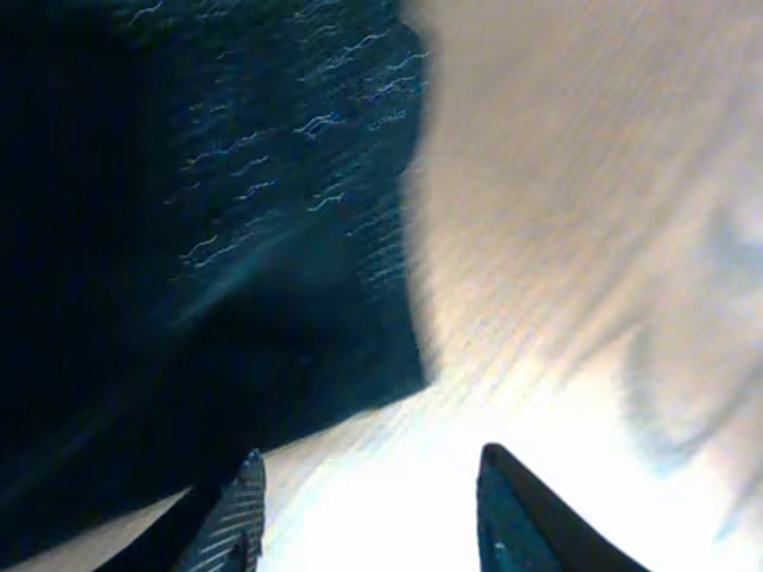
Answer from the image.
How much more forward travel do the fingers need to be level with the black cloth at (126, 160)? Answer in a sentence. The fingertips would draw level with the black cloth at (126, 160) after a forward move of 5.7 in.
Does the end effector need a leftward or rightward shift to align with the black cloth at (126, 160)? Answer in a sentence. Aligning the TCP with the black cloth at (126, 160) requires a shift to the left.
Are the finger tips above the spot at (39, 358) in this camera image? No.
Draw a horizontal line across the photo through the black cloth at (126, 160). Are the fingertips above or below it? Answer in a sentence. In the photo, the fingertips are below the black cloth at (126, 160).
